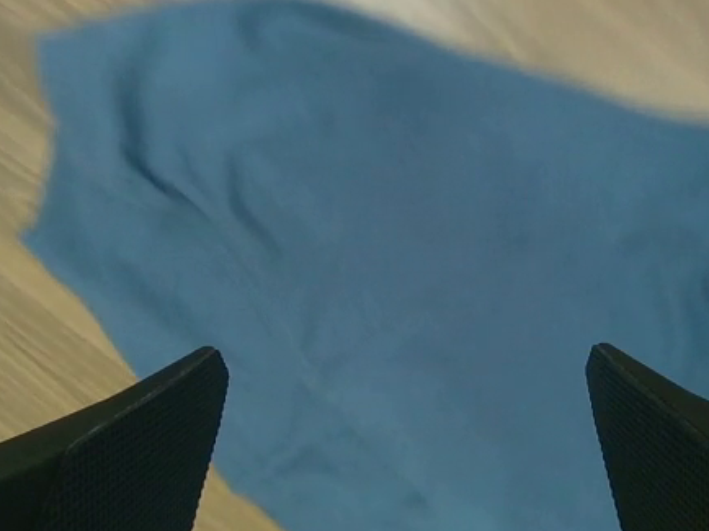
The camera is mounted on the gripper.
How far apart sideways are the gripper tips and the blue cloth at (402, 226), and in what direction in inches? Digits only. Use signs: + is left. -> +0.2
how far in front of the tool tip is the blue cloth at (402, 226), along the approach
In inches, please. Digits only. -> 5.3
